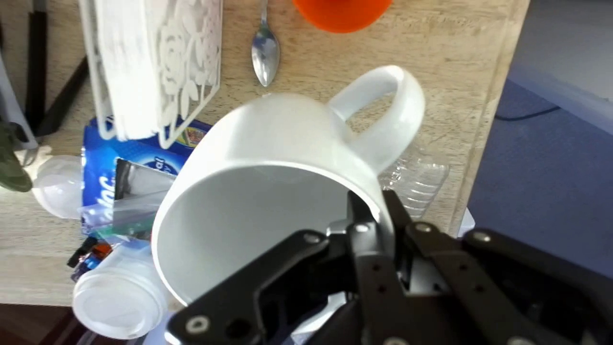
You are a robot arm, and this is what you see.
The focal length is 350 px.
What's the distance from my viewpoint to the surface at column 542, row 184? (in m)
1.458
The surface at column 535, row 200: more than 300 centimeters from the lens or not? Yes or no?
No.
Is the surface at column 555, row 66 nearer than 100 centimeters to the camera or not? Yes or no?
Yes.
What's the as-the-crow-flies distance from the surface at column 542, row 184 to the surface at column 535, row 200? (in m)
0.078
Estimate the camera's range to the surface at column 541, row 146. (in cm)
137.9
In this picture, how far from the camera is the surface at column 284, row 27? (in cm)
32.7
